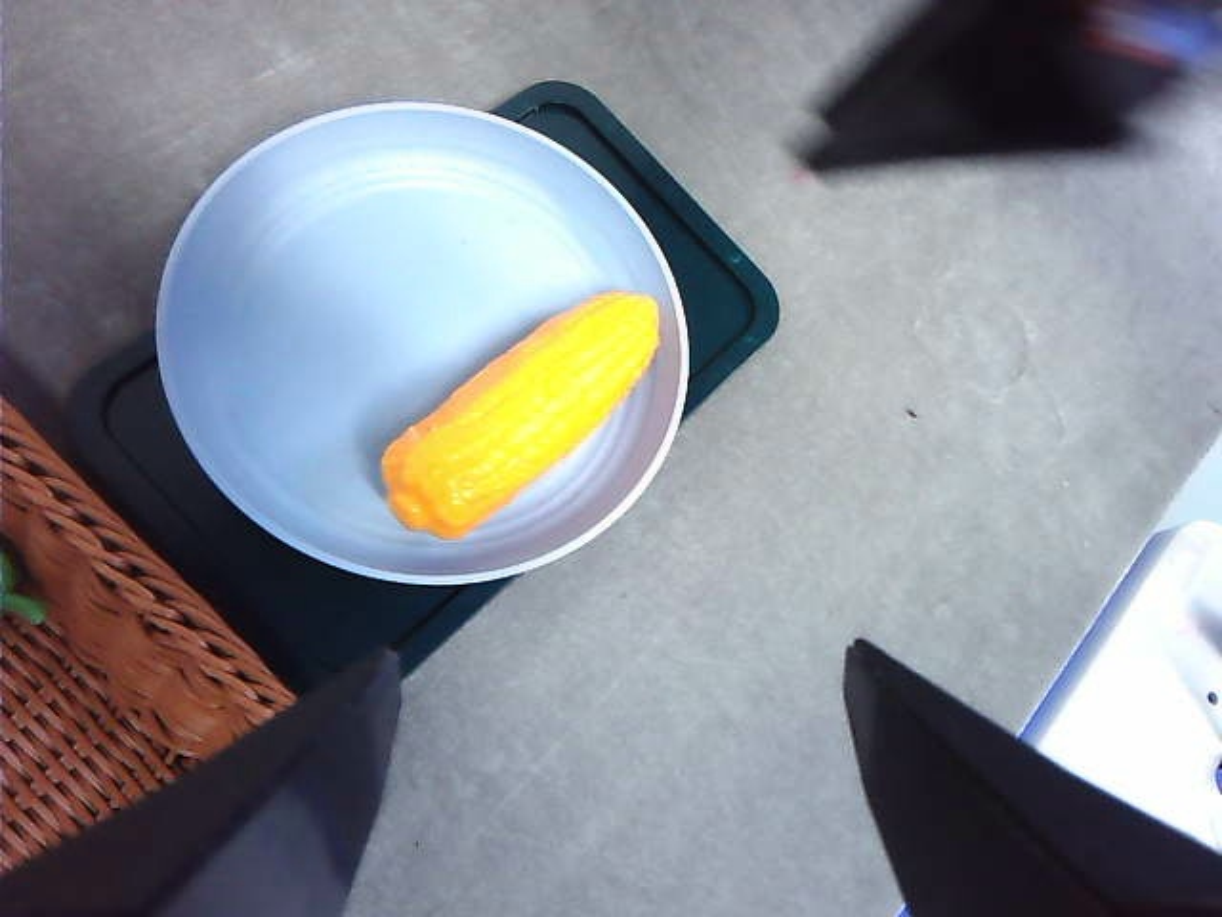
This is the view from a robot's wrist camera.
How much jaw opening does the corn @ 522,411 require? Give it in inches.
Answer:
1.9
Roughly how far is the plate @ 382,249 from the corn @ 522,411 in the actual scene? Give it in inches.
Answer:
4.2
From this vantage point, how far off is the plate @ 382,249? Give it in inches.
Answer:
14.9
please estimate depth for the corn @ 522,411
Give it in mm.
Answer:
336
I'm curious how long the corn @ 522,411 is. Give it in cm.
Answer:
14.2
